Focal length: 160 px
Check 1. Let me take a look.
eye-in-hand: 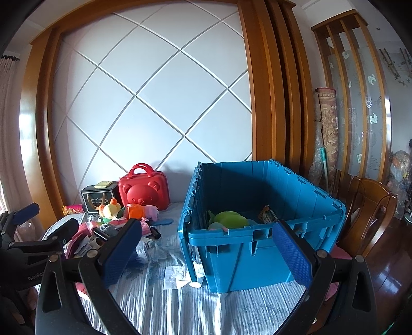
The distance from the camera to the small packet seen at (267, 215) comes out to 72 cm.
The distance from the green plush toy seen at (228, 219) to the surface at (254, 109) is 69 cm.
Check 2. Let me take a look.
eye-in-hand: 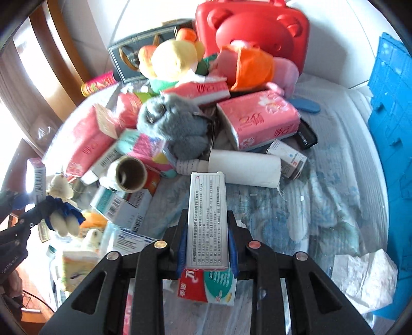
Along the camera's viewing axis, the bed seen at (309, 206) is 19 cm out.
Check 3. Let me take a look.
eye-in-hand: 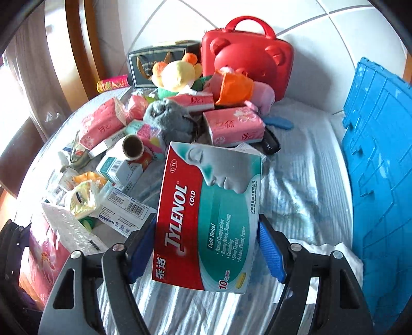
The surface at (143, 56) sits 45 cm from the camera.
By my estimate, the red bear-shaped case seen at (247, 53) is 34 cm from the camera.
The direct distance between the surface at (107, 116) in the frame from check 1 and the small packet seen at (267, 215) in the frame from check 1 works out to 112 cm.
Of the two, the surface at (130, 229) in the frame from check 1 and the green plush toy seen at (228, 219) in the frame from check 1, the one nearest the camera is the surface at (130, 229) in the frame from check 1.
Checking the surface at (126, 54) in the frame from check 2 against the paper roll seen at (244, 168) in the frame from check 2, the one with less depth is the paper roll seen at (244, 168) in the frame from check 2.
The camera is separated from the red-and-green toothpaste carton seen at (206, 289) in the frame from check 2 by 15 cm.
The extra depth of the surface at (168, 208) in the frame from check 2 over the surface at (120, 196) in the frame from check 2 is 4 cm.
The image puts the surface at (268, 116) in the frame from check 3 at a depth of 41 cm.
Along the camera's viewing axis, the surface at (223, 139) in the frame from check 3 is 31 cm out.
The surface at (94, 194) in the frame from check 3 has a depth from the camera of 21 cm.
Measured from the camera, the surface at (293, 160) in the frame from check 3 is 33 cm away.
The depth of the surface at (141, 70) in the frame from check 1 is 79 cm.
